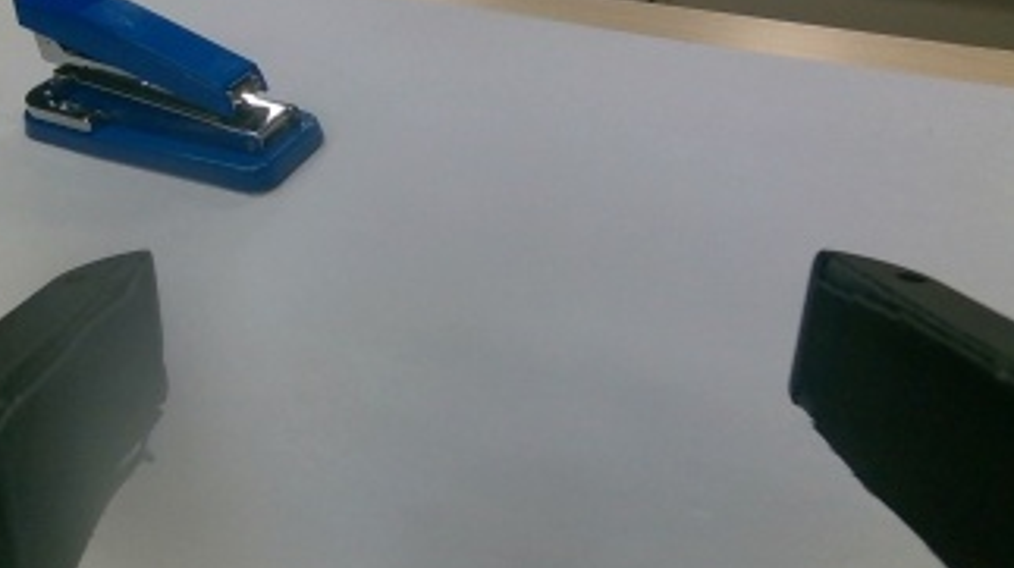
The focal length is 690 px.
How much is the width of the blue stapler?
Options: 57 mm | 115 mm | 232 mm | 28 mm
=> 57 mm
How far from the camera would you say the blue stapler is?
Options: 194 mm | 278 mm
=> 278 mm
